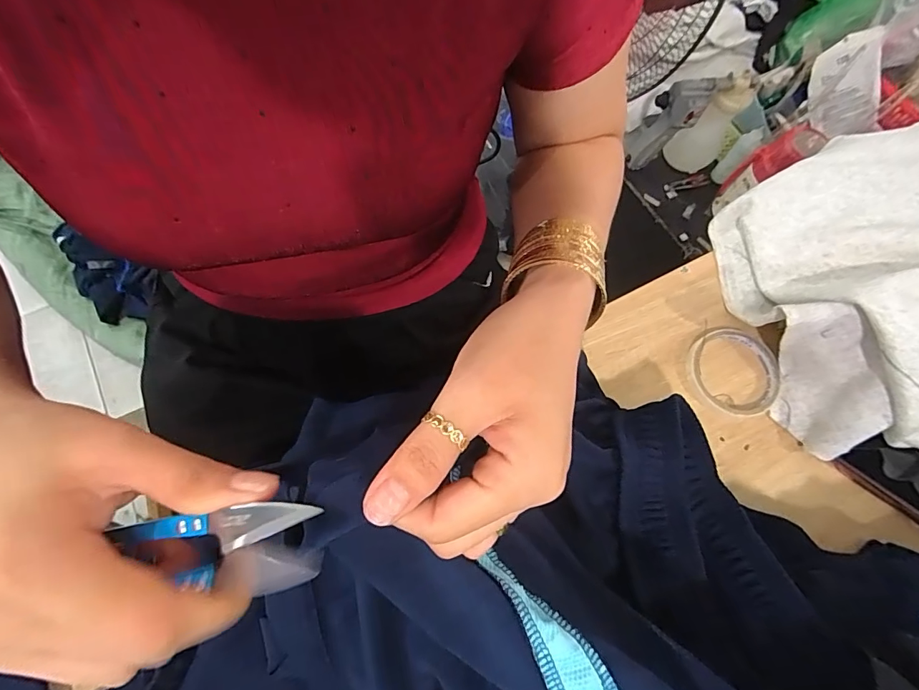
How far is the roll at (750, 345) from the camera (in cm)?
43.0
